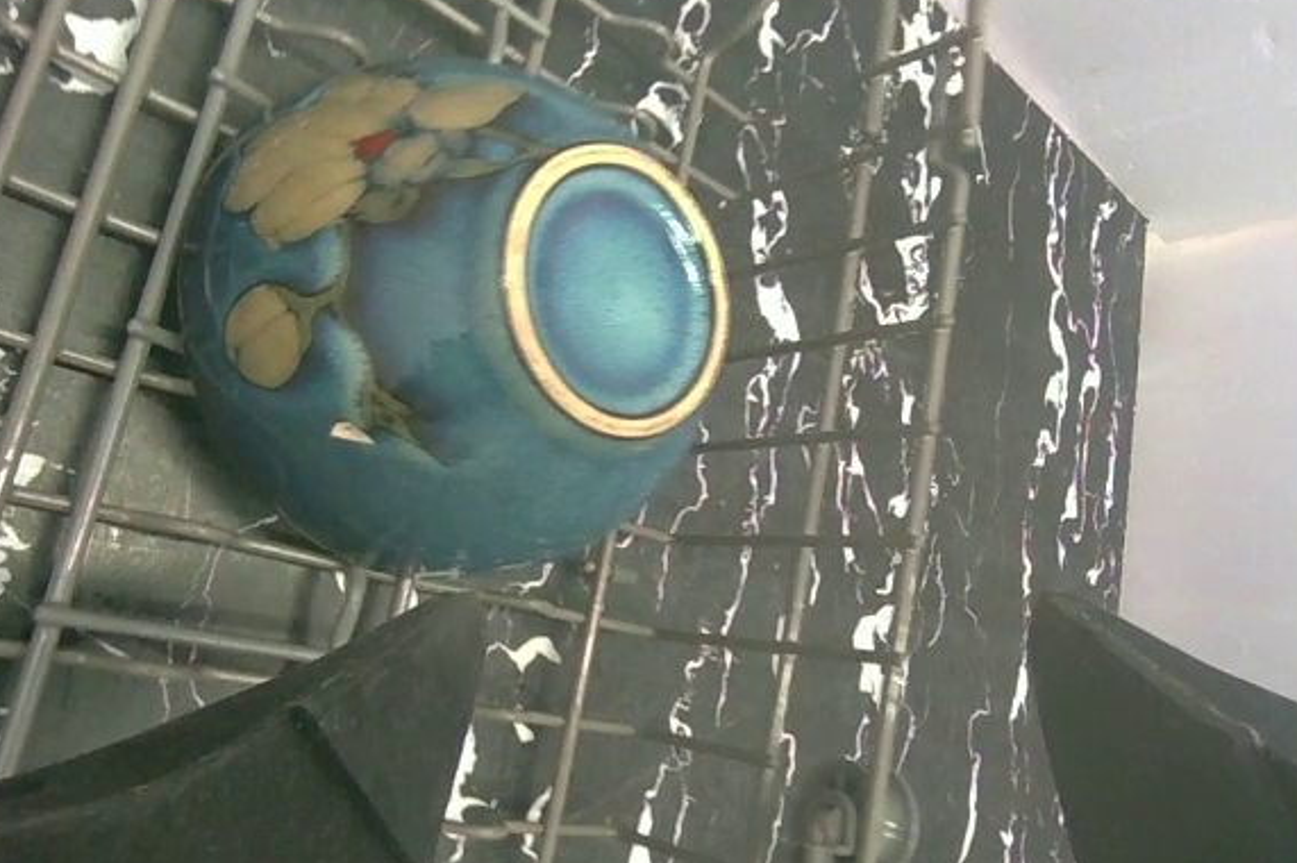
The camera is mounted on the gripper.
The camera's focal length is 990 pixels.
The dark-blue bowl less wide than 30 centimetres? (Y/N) Y
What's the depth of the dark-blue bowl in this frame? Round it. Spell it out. eighteen centimetres
